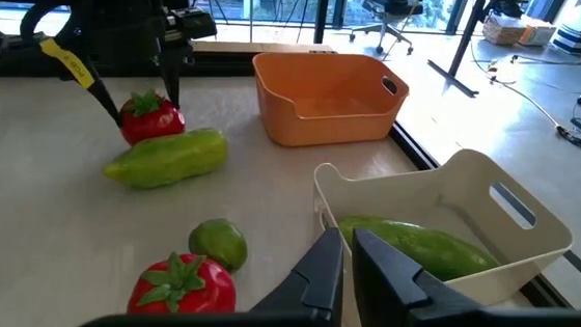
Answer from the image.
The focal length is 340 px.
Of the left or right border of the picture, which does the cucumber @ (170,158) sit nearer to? Left.
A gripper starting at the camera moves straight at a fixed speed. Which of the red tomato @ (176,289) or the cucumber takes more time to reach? The cucumber.
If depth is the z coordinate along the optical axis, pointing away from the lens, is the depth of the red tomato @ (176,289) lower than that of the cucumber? Yes.
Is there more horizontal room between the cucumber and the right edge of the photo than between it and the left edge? Yes.
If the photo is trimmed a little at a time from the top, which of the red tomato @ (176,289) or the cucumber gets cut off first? The cucumber.
